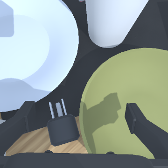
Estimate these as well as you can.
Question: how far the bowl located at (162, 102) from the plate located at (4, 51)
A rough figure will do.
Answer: 20cm

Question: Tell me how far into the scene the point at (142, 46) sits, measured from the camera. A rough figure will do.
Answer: 22cm

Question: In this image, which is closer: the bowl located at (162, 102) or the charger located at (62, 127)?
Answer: the charger

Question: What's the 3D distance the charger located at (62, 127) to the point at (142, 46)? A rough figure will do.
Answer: 14cm

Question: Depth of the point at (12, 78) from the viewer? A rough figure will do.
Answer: 20cm

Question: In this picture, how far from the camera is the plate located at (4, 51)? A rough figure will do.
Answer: 21cm

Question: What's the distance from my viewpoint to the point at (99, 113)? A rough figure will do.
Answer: 18cm

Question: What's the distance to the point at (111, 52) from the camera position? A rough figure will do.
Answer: 21cm

